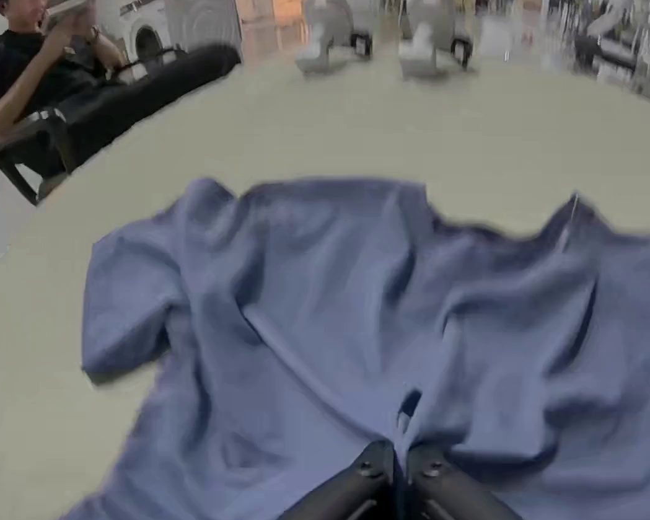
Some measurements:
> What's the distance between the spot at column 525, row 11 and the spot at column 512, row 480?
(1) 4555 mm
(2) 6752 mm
2
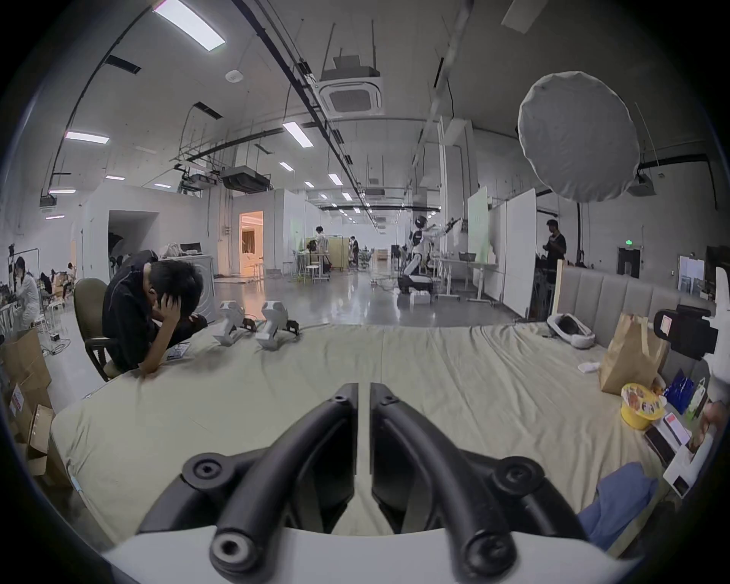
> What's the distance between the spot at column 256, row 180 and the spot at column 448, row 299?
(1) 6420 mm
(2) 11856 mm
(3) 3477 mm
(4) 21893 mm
1
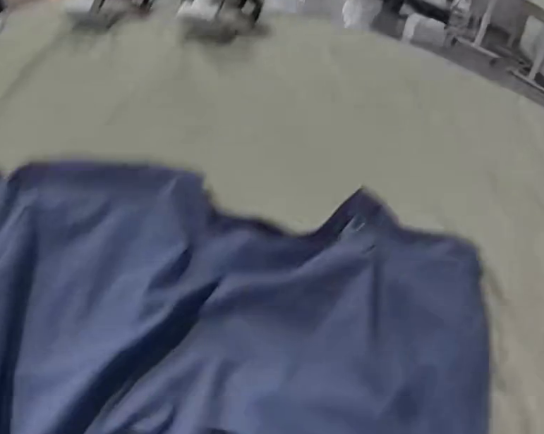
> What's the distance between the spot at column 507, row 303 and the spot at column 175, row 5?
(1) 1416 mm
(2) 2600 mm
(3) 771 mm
3
